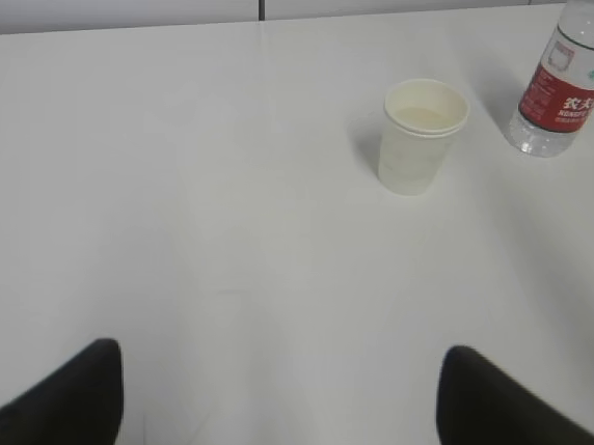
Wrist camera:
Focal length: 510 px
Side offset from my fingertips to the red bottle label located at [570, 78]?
0.249 m to the right, more or less.

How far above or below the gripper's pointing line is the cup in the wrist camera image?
Around 0.011 m up, I think.

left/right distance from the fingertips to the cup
I'd say 0.126 m to the right.

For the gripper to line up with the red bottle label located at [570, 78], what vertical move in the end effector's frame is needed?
0.037 m up.

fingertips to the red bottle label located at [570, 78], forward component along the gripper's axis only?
0.363 m from the fingertips.

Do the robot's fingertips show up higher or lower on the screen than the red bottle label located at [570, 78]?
In the 2D image, the robot's fingertips appear lower than the red bottle label located at [570, 78].

